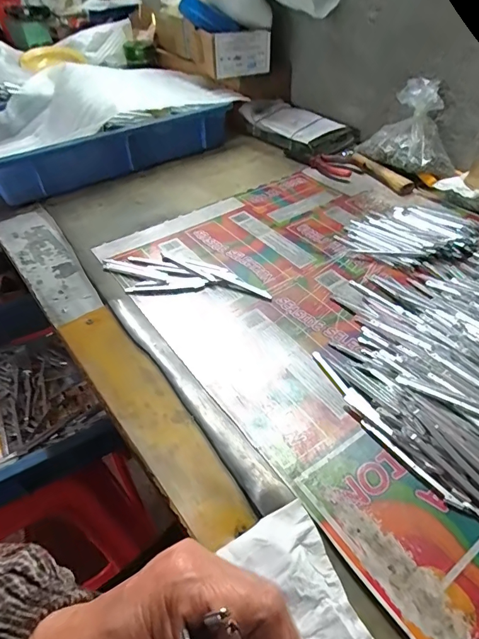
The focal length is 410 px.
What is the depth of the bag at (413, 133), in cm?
64.0
